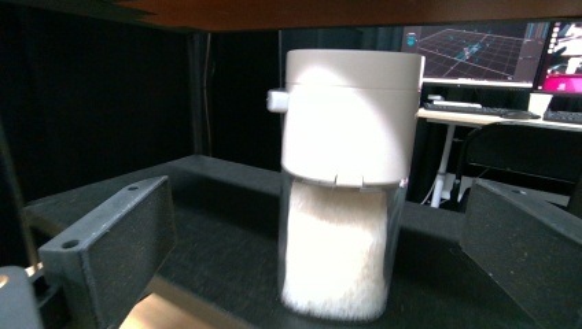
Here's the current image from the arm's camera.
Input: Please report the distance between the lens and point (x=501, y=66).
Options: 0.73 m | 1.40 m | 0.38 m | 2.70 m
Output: 1.40 m
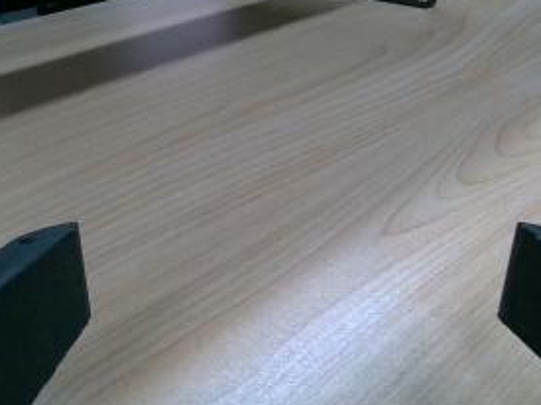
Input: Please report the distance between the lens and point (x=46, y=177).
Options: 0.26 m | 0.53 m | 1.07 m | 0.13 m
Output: 0.26 m
